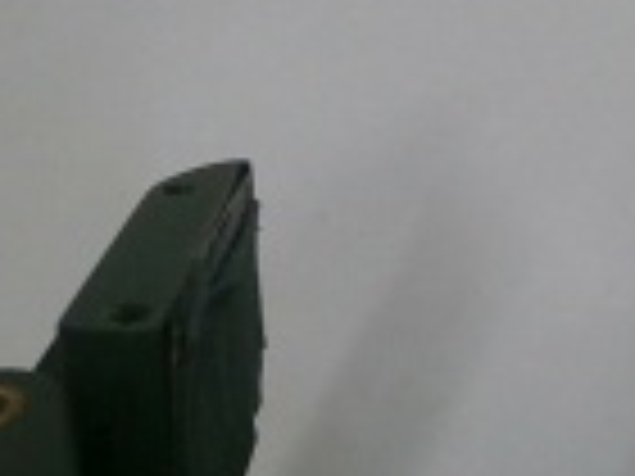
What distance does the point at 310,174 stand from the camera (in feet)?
0.532

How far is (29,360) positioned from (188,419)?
0.078m

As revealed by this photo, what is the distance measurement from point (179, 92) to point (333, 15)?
0.096ft

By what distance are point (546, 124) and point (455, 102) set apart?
0.052 ft

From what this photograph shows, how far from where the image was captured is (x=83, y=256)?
6.23 inches

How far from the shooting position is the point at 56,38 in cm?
16.8

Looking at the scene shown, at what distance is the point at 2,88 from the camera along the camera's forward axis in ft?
0.543

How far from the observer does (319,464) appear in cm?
15.0

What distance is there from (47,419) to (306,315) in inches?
3.23

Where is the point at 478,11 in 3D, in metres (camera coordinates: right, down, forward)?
(0.028, -0.039, 0.170)

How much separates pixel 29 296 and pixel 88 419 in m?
0.080

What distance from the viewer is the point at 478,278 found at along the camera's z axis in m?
0.158

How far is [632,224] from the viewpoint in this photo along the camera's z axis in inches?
6.31

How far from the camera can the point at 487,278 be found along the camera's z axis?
0.158 meters

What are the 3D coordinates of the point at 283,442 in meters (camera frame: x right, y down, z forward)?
(-0.005, 0.031, 0.151)

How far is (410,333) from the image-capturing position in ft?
0.510

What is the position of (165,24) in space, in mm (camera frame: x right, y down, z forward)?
(-25, -36, 169)
